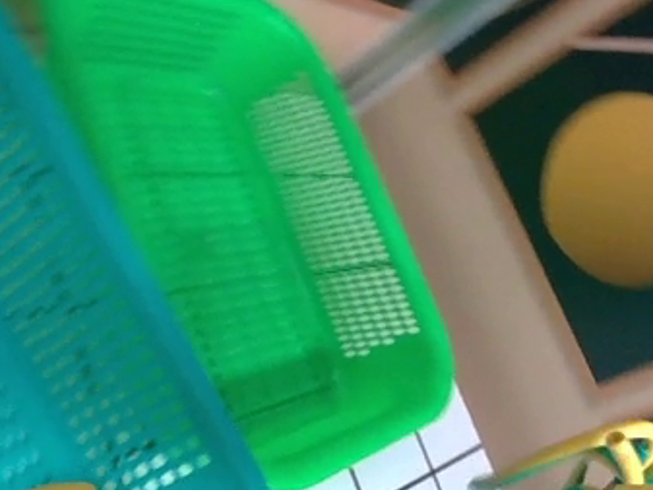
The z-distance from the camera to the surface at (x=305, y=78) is 663 millimeters.
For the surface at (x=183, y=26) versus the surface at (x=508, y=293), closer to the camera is the surface at (x=183, y=26).
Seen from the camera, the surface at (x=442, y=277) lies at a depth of 839 millimeters.
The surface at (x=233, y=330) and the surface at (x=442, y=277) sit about 324 millimeters from each other.
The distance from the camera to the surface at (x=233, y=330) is 585 millimeters.
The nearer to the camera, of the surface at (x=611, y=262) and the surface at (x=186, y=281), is the surface at (x=186, y=281).
